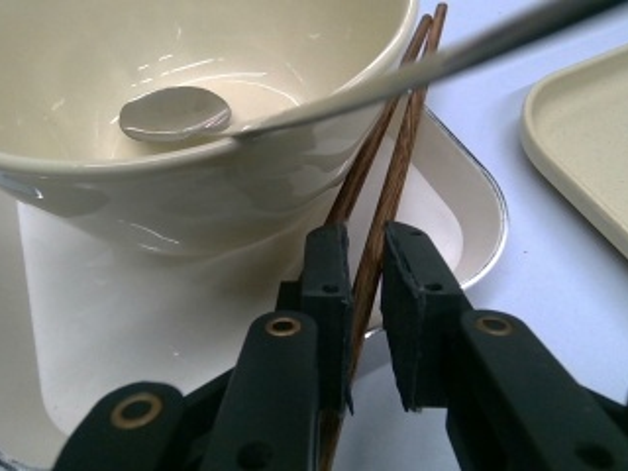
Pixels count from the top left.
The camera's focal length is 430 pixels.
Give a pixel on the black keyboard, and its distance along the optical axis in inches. not in this picture
Measure the spot at (546, 210) to the bowl near (161, 199), straight line. (Unit: inches) 4.9 inches
Which one is deeper in the image, the spot at (589, 295) or the spot at (524, 156)? the spot at (524, 156)
Need depth of the spot at (48, 63) from the camera. (Unit: inches) 5.2 inches
